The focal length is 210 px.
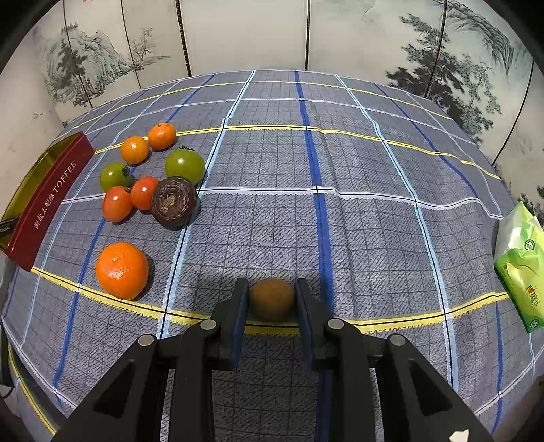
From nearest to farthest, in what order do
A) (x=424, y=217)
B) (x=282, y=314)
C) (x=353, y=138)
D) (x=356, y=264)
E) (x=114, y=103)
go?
(x=282, y=314), (x=356, y=264), (x=424, y=217), (x=353, y=138), (x=114, y=103)

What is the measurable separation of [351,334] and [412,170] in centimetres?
21.4

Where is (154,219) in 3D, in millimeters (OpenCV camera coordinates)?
(-102, -10, 162)

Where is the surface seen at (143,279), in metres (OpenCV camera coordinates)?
(-0.085, 0.032, 0.118)

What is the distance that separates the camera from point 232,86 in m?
0.341

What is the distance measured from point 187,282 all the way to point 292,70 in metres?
0.531

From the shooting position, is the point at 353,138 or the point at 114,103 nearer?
the point at 353,138

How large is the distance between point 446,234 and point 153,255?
10.13 inches

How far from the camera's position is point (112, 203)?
0.143 meters

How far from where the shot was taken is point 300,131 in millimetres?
229

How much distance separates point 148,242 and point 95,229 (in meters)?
0.081

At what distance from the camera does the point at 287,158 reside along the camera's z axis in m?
0.199

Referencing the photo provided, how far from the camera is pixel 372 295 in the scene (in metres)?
0.124

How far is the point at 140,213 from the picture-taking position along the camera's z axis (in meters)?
0.167

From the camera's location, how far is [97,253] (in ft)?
0.468

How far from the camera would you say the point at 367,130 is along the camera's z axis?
23.7cm

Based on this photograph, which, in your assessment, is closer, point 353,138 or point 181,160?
point 181,160

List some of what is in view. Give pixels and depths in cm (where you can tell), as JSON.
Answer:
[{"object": "checked cloth", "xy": [340, 169], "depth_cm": 19.1}, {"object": "green tissue pack", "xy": [522, 265]}, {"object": "small brown kiwi", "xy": [272, 298], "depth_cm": 10.5}]
